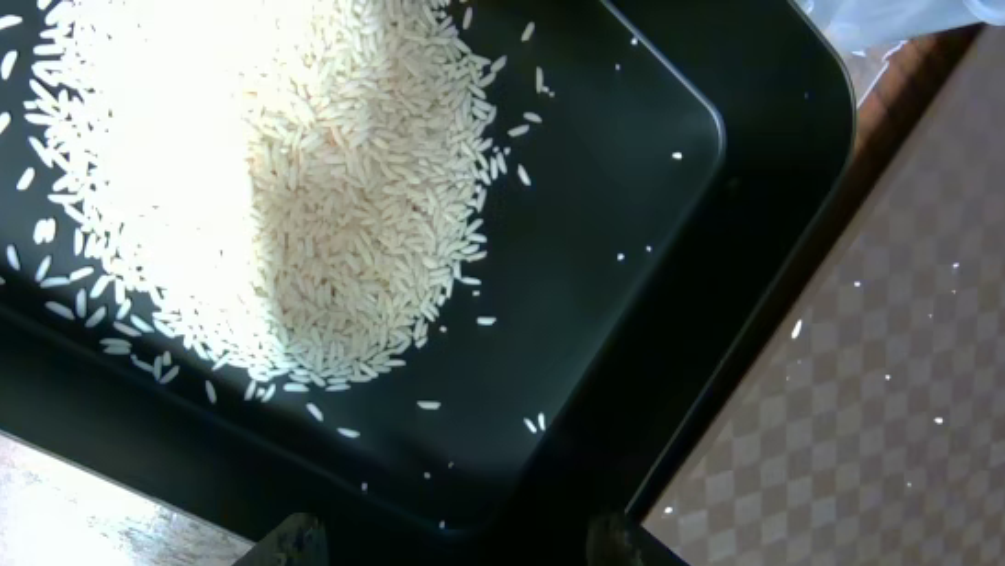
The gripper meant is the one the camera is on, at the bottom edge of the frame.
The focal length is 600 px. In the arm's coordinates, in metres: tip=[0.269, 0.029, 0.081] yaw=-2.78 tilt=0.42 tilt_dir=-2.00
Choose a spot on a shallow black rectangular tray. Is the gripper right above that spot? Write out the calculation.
Shallow black rectangular tray: pixel (651, 276)
Going straight down, the gripper lands at: (357, 395)
Gap right in the picture ≈ 0.099 m
Gap up in the picture ≈ 0.034 m
Picture right, in the arm's axes = (cos(yaw), sin(yaw)) = (cos(-2.78), sin(-2.78)) = (-0.935, -0.354)
Picture up, in the arm's axes = (-sin(yaw), cos(yaw)) = (0.354, -0.935)
Move = gap right · picture right + gap up · picture up = 0.099 · (-0.935, -0.354) + 0.034 · (0.354, -0.935) = (-0.081, -0.067) m
New position = tip + move = (0.269, 0.029) + (-0.081, -0.067) = (0.188, -0.038) m
Length of the move = √((-0.081)² + (-0.067)²) = 0.105 m
Lined up (within 0.02 m)? 0.105 ≥ 0.02, so no
